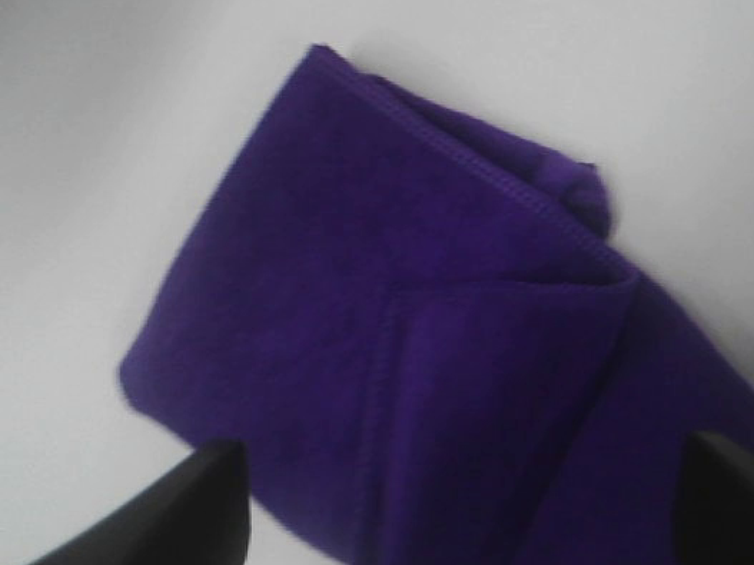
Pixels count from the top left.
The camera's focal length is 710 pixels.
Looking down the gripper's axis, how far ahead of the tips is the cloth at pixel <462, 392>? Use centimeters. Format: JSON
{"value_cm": 8.3}
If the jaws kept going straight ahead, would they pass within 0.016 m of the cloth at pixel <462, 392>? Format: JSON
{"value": false}
